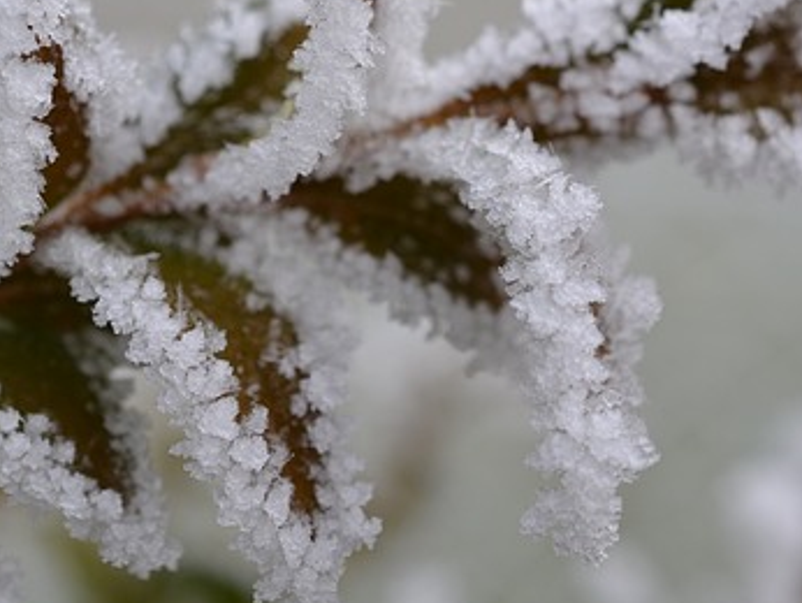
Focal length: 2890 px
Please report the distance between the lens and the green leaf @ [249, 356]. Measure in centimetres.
around 14.2 centimeters
